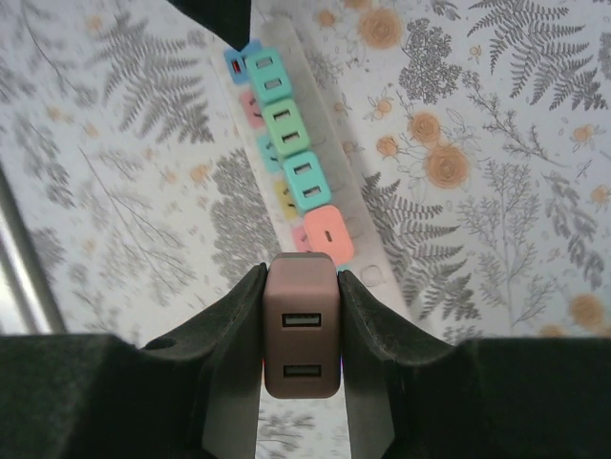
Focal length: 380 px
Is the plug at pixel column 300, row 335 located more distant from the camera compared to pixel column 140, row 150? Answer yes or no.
No
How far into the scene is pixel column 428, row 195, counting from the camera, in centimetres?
Roughly 34.2 cm
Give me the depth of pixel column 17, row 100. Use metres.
Roughly 0.357 m
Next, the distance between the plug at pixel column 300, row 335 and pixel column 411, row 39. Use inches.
Roughly 13.2 in
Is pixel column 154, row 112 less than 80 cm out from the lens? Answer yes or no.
Yes
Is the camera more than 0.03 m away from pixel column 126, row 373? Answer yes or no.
Yes
